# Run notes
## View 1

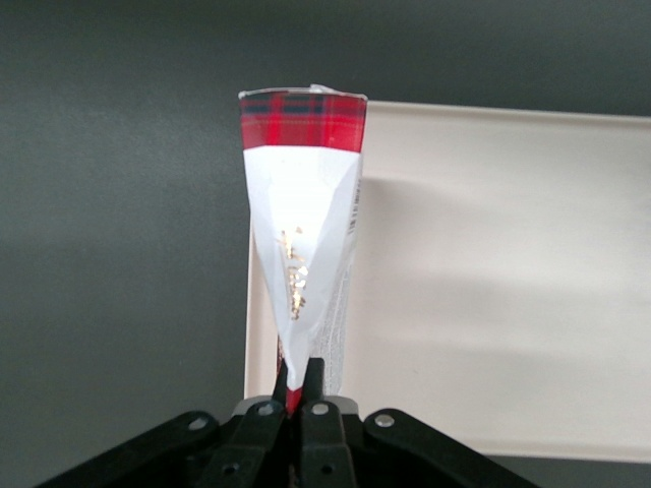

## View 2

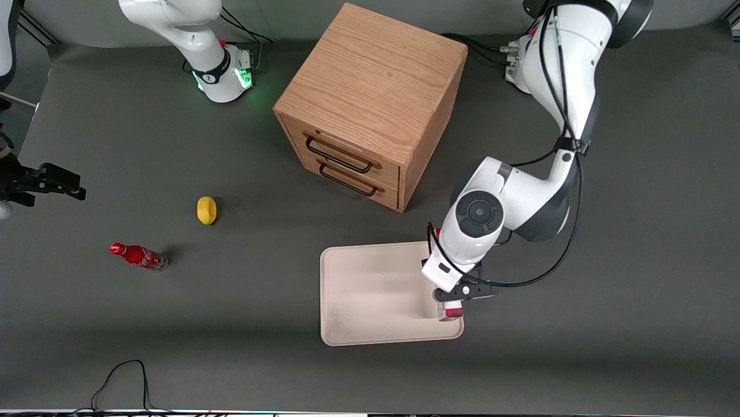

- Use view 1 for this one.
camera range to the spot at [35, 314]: 31.3 cm
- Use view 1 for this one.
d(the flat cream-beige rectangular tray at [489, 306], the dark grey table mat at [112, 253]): 29.8 cm
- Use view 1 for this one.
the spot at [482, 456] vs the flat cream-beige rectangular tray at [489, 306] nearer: the spot at [482, 456]
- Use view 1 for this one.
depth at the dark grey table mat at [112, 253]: 30.8 cm
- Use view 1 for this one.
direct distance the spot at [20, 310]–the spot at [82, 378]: 7.3 cm
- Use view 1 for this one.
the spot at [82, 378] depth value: 31.7 cm
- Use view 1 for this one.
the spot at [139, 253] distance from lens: 30.8 cm
